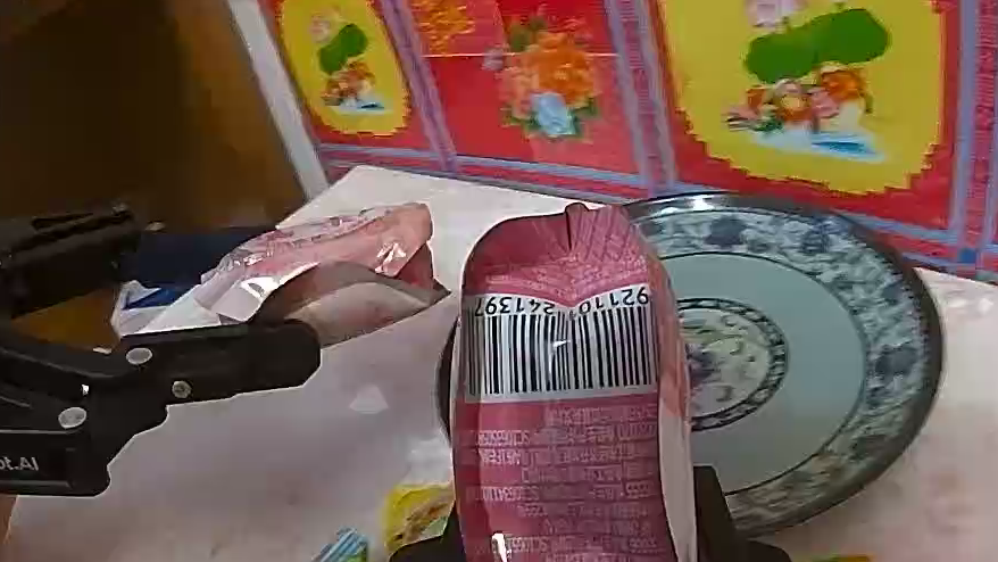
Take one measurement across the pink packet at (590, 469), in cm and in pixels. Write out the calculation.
True size ≈ 3.0 cm
Edges: (455, 476), (690, 464)
Apparent size = √((690 - 455)² + (476 - 464)²) = 235 px
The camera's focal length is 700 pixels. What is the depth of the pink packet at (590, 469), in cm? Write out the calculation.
Depth = focal length × true size / apparent size = 700 × 3.0 / 235 = 8.9 cm
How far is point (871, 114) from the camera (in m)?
0.244
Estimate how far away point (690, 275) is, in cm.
28.2
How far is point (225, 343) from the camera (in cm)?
15.3
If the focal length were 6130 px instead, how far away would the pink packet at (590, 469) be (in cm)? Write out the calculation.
Depth = focal length × true size / apparent size = 6130 × 3.0 / 235 = 78.3 cm
